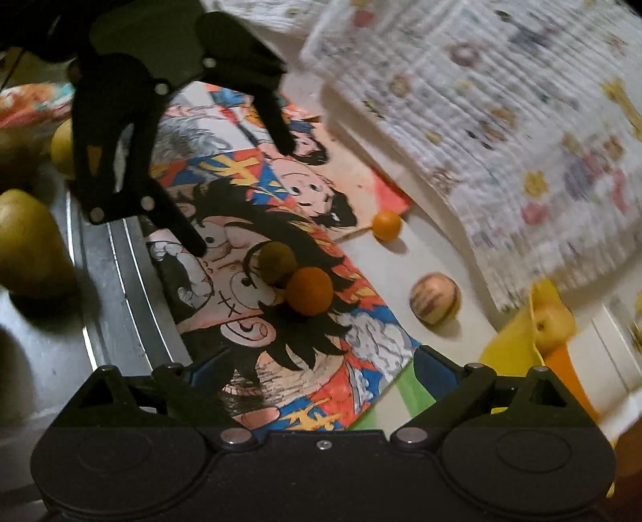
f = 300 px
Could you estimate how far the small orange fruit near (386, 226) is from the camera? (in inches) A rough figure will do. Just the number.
12

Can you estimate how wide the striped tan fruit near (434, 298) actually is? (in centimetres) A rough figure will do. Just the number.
5

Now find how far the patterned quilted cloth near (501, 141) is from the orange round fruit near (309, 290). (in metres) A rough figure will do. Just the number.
0.25

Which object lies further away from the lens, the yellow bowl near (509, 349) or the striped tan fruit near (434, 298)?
striped tan fruit

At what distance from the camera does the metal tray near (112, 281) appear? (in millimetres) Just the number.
154

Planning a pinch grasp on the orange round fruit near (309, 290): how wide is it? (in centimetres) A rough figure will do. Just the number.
3

